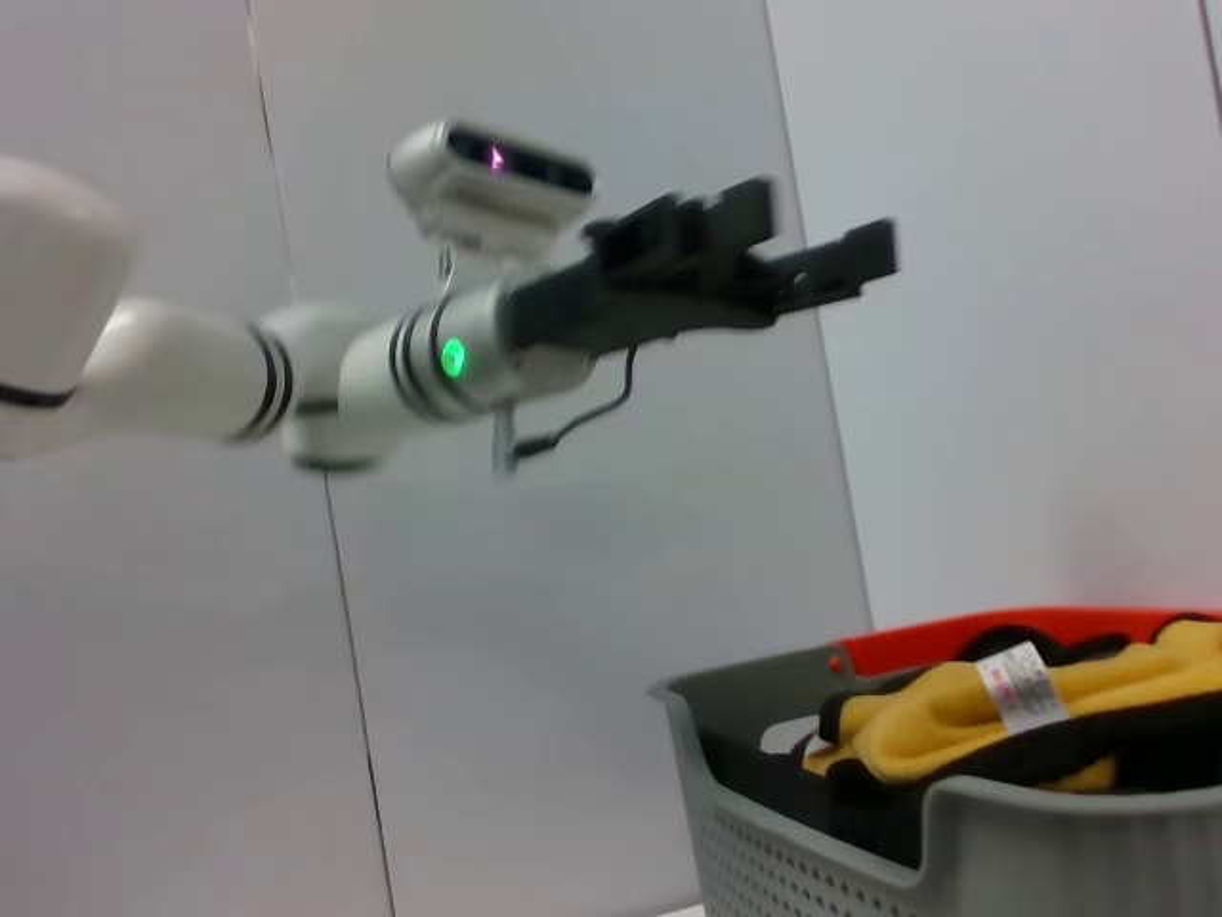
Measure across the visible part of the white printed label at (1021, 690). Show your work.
Real span ≈ 2.3 cm
Opposite edges: (995, 703), (1049, 677)
Span in pixels = √((1049 − 995)² + (703 − 677)²) = 60 px
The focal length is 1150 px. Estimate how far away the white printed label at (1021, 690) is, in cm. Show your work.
Distance = focal length × real span ÷ span in pixels = 1150 × 2.3 ÷ 60 = 44.1 cm
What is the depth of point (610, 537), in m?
0.84
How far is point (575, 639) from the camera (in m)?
0.83
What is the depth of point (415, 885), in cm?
76.9
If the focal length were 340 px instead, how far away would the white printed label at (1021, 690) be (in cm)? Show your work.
Distance = focal length × real span ÷ span in pixels = 340 × 2.3 ÷ 60 = 13.0 cm
